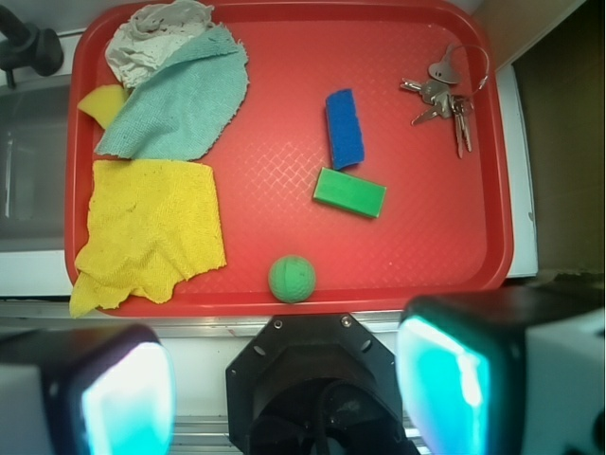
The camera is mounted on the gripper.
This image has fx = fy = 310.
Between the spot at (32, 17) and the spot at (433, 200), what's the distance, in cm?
It comes to 44 cm.

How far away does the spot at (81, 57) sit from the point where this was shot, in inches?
It's about 11 in away.

